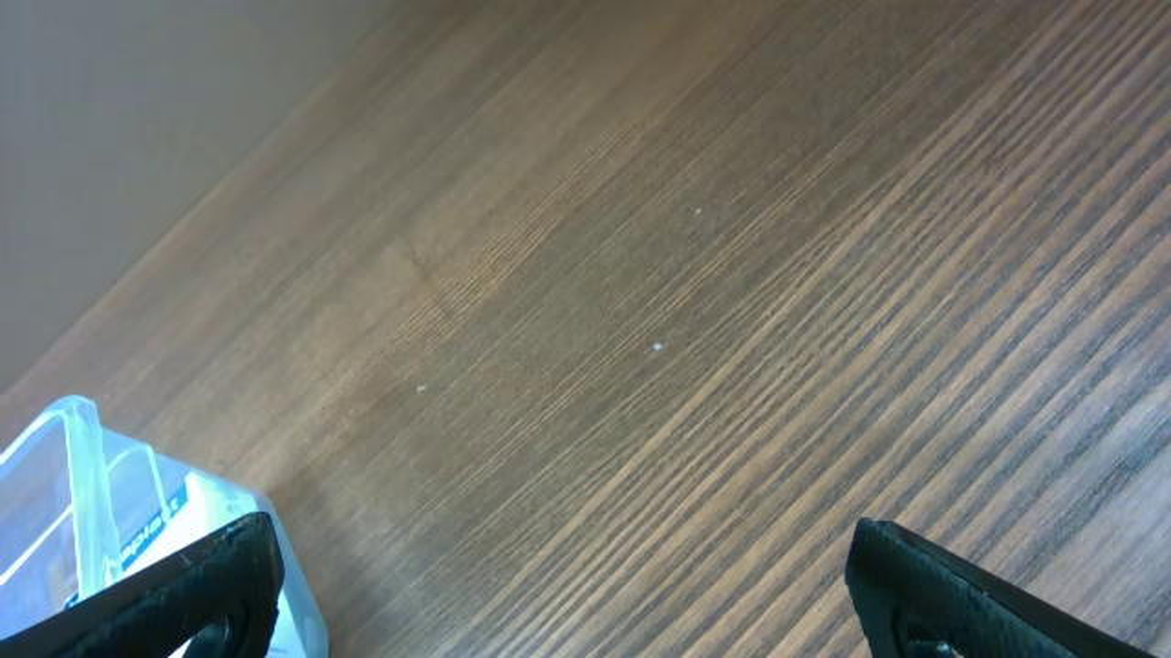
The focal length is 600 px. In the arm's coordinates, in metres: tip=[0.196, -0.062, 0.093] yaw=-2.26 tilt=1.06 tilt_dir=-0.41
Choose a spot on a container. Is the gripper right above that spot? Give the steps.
Container: pixel (107, 503)
Spot straight below the gripper: (737, 618)
Gap right in the image ≈ -0.183 m
Gap up in the image ≈ 0.030 m
Image right, in the arm's axes = (cos(yaw), sin(yaw)) = (cos(-2.26), sin(-2.26)) = (-0.636, -0.772)
Image up, in the arm's axes = (-sin(yaw), cos(yaw)) = (0.772, -0.636)
Move = gap right · image right + gap up · image up = -0.183 · (-0.636, -0.772) + 0.030 · (0.772, -0.636) = (0.140, 0.122) m
Goal = tip + move = (0.196, -0.062) + (0.140, 0.122) = (0.336, 0.060) m
Distance to move = √(0.140² + 0.122²) = 0.186 m
Lined up (within 0.02 m)? 0.186 ≥ 0.02, so no
